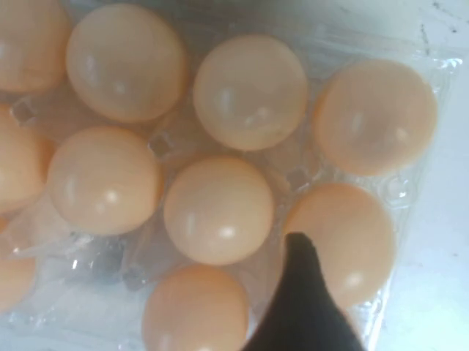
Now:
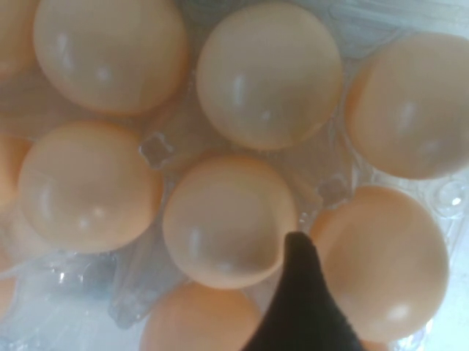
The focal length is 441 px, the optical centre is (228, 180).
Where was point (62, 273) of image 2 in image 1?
[75, 260]
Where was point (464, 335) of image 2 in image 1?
[423, 321]
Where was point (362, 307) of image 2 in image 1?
[324, 277]
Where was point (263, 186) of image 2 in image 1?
[246, 180]
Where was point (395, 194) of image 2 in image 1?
[354, 189]
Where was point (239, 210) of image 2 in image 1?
[226, 197]
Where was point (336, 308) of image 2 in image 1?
on the gripper
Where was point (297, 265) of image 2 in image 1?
on the gripper
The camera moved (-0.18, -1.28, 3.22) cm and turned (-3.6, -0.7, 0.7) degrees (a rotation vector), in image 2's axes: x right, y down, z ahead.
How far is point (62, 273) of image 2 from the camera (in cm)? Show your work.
In image 1: (75, 260)
Lens distortion: small
Without the rotation = (75, 260) rotated by (3.6, 0.7, -0.7) degrees = (83, 233)
Parallax in y = 233 - 273 = -40 px
Pixels from centre = 233 - 180 = 53 px
Depth = (focal length * move down - pixels from centre * move ahead) / parallax = (441 * (-1.28) - 53 * 3.22) / (-40) = (-564.48 - 170.66) / (-40) = -735.14 / (-40) = 18.4 cm
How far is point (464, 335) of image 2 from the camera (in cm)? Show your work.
In image 1: (423, 321)
Lens distortion: small
Without the rotation = (423, 321) rotated by (3.6, 0.7, -0.7) degrees = (427, 289)
Parallax in y = 289 - 335 = -46 px
Pixels from centre = 289 - 180 = 109 px
Depth = (focal length * move down - pixels from centre * move ahead) / parallax = (441 * (-1.28) - 109 * 3.22) / (-46) = (-564.48 - 350.98) / (-46) = -915.46 / (-46) = 19.9 cm
